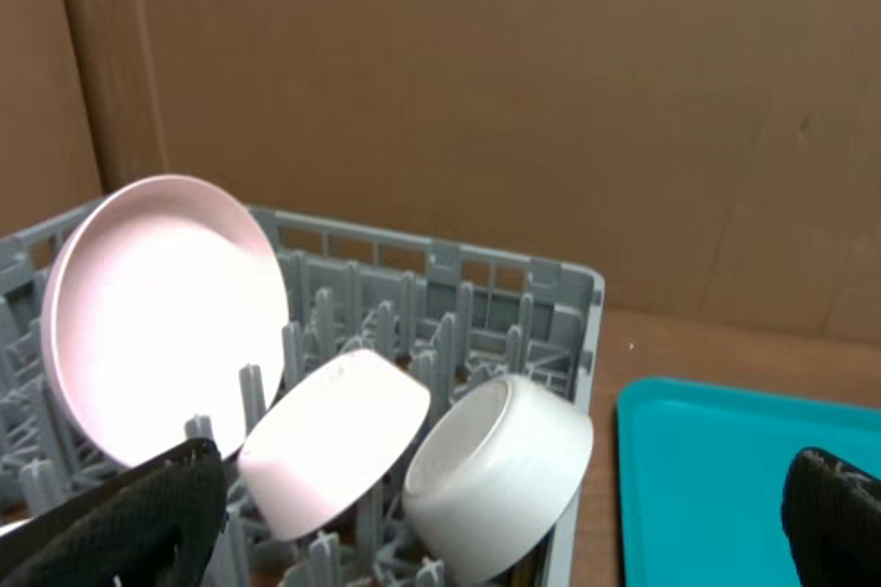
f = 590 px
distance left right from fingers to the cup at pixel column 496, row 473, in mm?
Left: 5 millimeters.
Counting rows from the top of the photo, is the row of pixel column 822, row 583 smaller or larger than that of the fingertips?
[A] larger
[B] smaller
[A] larger
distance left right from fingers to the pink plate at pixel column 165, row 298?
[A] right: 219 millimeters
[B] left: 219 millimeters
[B] left: 219 millimeters
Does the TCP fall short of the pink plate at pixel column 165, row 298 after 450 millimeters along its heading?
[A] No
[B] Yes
[A] No
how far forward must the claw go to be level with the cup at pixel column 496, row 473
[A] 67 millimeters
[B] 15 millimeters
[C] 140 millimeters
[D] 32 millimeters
[C] 140 millimeters
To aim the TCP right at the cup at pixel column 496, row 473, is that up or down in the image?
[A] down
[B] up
[A] down
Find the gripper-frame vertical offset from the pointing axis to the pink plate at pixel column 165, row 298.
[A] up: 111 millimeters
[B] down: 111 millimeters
[B] down: 111 millimeters
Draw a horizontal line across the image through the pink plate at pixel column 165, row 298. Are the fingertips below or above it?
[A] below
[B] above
[A] below
